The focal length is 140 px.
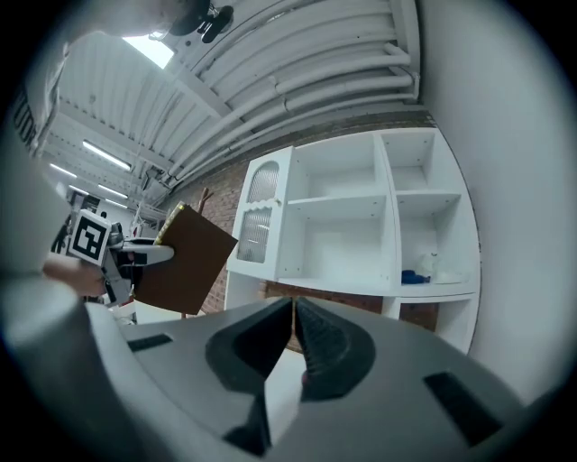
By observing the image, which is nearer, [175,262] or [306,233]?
[175,262]

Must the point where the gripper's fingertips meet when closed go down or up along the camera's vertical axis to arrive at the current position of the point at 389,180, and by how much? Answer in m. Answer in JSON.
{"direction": "up", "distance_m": 0.229}

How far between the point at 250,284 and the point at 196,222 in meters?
0.61

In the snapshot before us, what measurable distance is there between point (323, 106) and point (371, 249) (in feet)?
3.87

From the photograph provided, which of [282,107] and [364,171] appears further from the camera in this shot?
[282,107]

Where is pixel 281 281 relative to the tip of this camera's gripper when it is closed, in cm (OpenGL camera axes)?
(-3.5, -14.2, -38.7)

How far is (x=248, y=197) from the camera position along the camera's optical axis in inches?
27.07

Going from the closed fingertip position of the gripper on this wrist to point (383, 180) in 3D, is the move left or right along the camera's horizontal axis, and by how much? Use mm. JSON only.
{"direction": "right", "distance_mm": 338}

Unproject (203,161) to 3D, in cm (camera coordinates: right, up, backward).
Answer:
(-130.4, 99.4, -164.8)

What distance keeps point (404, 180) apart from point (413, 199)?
30.0 centimetres

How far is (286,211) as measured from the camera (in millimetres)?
568

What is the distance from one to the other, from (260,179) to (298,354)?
100.1cm

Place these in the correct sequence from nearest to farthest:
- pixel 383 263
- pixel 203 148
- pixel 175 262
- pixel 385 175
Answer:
pixel 175 262
pixel 385 175
pixel 383 263
pixel 203 148

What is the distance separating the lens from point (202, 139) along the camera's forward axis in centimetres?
123.3

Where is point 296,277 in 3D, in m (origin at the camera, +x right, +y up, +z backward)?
(0.016, -0.228, -0.637)

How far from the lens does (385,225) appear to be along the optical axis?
1.488ft

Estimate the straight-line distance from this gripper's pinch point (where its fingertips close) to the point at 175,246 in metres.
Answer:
0.25

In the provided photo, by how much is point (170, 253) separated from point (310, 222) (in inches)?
25.67

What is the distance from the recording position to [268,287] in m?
0.86

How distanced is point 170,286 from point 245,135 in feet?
5.42

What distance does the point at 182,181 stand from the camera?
7.868 ft

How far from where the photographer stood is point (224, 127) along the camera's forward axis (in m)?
1.11

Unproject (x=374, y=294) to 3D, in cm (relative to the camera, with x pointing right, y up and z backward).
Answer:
(24.4, -19.2, -34.9)

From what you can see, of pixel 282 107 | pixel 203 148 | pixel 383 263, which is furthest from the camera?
pixel 203 148

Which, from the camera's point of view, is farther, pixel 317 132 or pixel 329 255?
pixel 317 132

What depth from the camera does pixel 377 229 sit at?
0.59 m

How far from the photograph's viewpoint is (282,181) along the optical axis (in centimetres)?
59.5
